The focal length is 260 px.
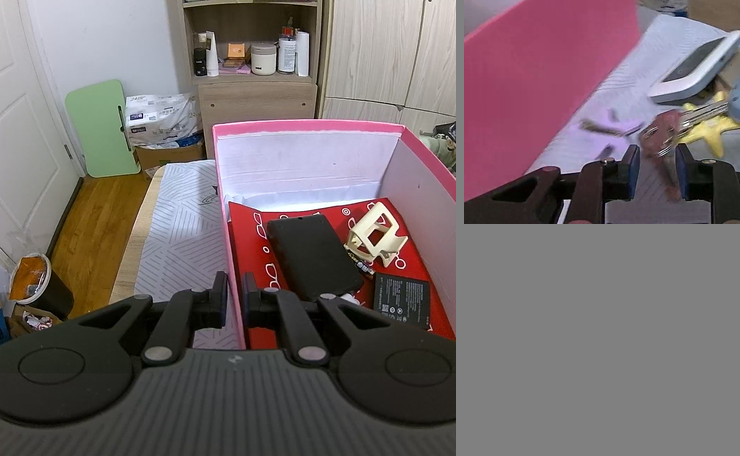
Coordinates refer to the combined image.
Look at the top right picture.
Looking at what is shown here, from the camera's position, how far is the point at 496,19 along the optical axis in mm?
139

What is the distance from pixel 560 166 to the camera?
7.70 inches

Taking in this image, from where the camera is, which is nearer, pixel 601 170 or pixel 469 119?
pixel 601 170

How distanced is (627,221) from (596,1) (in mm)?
170

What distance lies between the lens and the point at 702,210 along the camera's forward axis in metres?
0.149

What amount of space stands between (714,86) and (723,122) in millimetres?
34

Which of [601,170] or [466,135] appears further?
[466,135]

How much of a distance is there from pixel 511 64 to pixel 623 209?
0.117 metres

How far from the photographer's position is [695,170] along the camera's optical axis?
0.310 ft

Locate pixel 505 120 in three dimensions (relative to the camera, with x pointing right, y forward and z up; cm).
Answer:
(-6.6, 17.1, -0.6)

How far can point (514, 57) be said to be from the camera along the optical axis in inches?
6.32

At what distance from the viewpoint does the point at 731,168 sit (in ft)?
0.279

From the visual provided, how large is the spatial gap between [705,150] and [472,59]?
163 mm

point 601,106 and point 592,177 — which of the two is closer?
point 592,177

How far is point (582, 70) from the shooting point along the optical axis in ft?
0.730

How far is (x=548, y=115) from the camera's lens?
20.5cm

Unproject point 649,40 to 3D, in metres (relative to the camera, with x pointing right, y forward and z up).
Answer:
(0.053, 0.287, 0.081)

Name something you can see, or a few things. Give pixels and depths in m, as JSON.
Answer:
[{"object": "reddish fob", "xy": [663, 133], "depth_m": 0.187}, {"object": "pink box", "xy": [499, 77], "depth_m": 0.156}]
